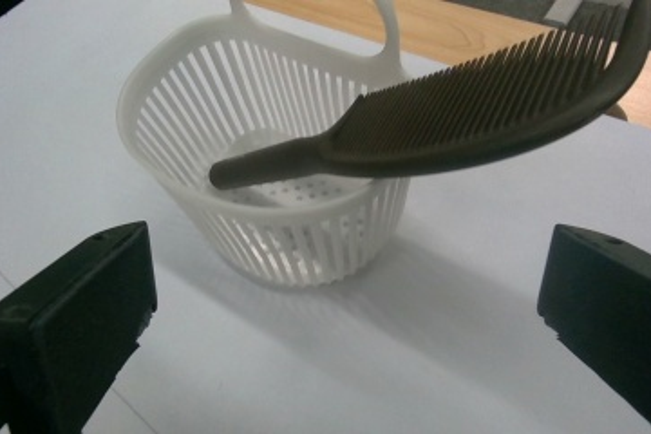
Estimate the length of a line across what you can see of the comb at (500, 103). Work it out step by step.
Real size: about 13.9 cm
Opposite edges: (279, 180), (647, 53)
Size in pixels = sqrt((647 - 279)^2 + (180 - 53)^2) = 389 px
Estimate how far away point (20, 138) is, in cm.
32.0
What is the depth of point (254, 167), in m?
0.205
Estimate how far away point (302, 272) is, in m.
0.196
